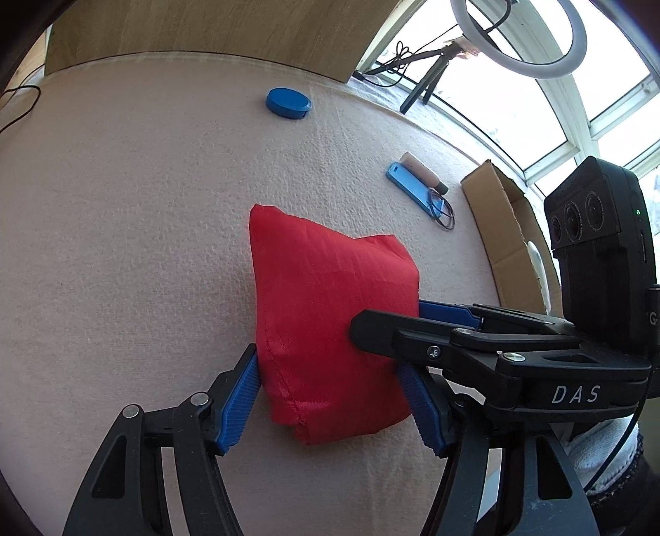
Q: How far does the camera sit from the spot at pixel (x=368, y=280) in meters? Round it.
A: 0.12 metres.
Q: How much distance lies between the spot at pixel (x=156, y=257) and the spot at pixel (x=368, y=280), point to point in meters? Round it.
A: 0.12 metres.
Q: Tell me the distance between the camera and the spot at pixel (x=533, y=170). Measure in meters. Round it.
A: 0.73 metres.
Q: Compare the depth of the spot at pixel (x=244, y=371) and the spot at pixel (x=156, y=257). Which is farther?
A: The spot at pixel (x=156, y=257).
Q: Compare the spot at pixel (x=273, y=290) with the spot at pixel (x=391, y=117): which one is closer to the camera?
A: The spot at pixel (x=273, y=290).
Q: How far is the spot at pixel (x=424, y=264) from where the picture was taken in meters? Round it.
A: 0.22 metres.
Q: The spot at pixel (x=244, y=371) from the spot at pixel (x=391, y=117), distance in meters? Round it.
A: 0.39 metres.
